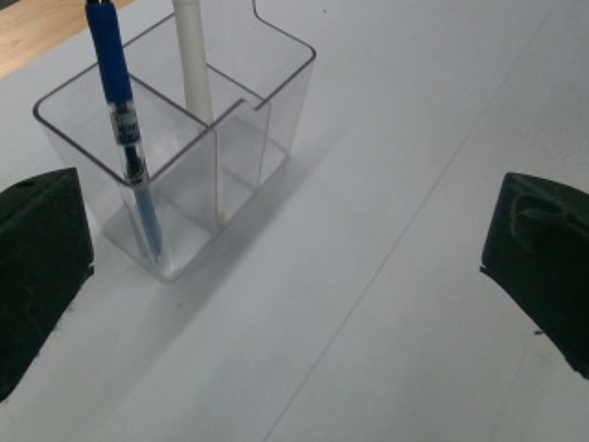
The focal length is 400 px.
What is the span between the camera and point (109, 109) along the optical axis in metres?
0.170

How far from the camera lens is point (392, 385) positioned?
217 millimetres

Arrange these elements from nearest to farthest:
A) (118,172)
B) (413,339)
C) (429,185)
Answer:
1. (118,172)
2. (413,339)
3. (429,185)

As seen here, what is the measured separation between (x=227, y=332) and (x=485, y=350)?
0.146 metres

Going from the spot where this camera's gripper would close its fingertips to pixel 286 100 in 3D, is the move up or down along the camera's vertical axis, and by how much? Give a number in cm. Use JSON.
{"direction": "up", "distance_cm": 5.8}

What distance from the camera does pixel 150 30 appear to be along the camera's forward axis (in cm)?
17.9

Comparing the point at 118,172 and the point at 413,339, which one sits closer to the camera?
the point at 118,172

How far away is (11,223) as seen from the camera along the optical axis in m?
0.062

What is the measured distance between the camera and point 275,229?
25.3cm

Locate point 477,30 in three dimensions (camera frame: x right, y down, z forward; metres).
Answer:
(0.172, -0.180, 0.392)

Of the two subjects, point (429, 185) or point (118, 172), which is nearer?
point (118, 172)

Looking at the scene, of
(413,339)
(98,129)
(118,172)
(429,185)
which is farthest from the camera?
(429,185)

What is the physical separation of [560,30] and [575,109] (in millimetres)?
110

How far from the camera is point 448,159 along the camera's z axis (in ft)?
0.999

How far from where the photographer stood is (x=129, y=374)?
7.80 inches

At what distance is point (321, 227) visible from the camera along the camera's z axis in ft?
0.850

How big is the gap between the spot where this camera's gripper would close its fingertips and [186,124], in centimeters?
8.6

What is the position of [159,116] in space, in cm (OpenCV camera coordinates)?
(-6.3, -4.9, 18.2)

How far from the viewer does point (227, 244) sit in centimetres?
24.3

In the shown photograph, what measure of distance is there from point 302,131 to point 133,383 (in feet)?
0.655

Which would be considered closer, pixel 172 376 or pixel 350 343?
pixel 172 376

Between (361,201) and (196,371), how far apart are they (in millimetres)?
149

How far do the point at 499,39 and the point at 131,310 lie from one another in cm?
39.7

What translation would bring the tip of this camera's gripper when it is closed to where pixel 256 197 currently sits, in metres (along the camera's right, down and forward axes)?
(-0.021, -0.011, 0.156)

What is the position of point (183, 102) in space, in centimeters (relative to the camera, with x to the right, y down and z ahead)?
(-6.5, -6.9, 22.7)

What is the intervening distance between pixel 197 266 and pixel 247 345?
0.055 meters

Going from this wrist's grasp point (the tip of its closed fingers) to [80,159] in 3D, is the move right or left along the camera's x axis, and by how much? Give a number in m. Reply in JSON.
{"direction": "left", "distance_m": 0.079}
